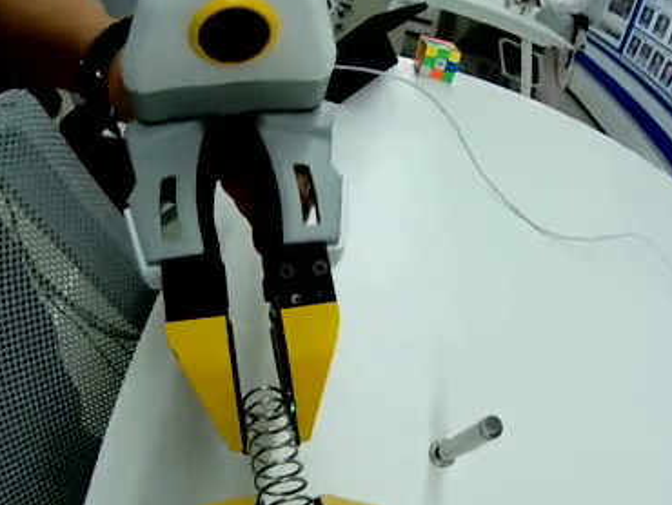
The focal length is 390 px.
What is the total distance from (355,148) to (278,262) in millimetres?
271

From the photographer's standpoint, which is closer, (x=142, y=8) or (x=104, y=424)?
(x=142, y=8)

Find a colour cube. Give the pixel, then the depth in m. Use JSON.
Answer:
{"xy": [434, 55], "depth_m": 0.527}

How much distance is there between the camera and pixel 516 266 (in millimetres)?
304

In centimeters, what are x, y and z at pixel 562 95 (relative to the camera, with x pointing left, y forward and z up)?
(-150.5, 207.5, 109.6)

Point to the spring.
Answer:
(273, 458)

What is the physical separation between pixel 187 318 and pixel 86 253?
0.13m

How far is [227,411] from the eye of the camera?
116 mm

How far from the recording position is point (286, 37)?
0.11m

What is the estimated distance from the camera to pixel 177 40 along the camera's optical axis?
0.335 ft

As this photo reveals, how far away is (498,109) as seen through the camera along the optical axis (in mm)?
526

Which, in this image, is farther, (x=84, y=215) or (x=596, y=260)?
(x=596, y=260)

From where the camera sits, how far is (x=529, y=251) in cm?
32.0

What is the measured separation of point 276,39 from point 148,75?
0.147ft

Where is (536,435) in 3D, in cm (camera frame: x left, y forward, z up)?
(-13.7, 20.8, -11.3)

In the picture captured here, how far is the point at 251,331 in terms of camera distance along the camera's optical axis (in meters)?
0.23

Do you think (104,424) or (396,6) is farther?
(396,6)

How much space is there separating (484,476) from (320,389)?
14.1 centimetres

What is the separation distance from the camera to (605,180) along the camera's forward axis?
46.8 cm
